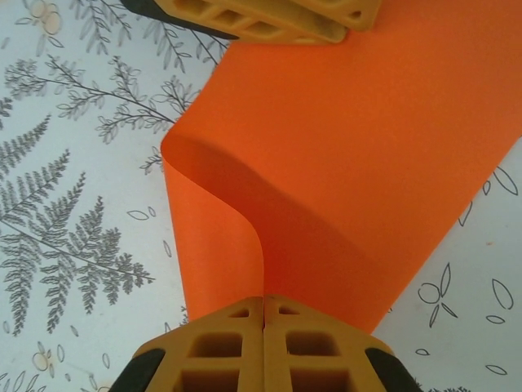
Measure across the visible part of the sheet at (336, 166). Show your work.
True size ≈ 10.7 cm
Opposite edges: (165, 166), (496, 166)
Size in pixels = 496 − 165 = 331 px
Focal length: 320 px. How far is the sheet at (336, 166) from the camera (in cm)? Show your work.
Distance from the camera = focal length × true size ÷ size in pixels = 320 × 10.7 ÷ 331 = 10.3 cm
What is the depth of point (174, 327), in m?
0.12
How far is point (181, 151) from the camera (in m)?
0.12
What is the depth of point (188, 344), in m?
0.07
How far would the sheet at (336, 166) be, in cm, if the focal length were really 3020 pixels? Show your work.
Distance from the camera = focal length × true size ÷ size in pixels = 3020 × 10.7 ÷ 331 = 97.6 cm
